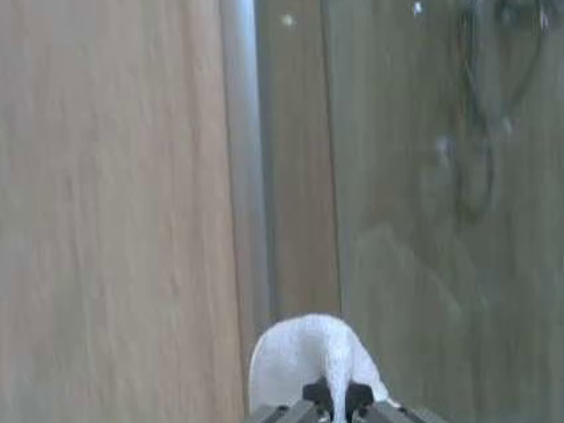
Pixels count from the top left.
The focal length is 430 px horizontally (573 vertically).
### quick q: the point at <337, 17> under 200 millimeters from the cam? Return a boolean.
False

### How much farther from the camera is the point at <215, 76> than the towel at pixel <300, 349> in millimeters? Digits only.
256

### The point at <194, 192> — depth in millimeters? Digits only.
412

